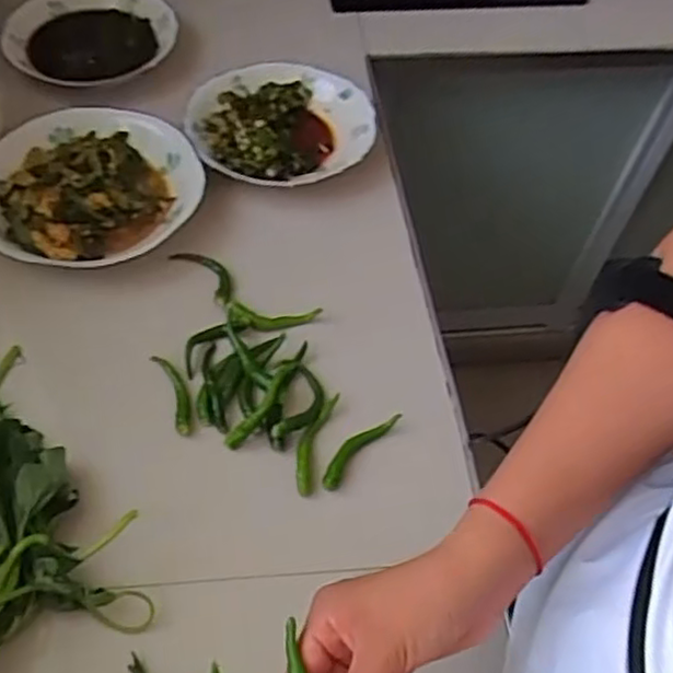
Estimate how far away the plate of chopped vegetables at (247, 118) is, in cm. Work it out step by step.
Endpoints: (185, 126), (376, 126)
Actual span ~ 19.9 cm
Span in pixels = 376 - 185 = 191 px
Focal length ~ 740 px
Distance from the camera = focal length * actual span / span in pixels = 740 * 19.9 / 191 = 77.1 cm
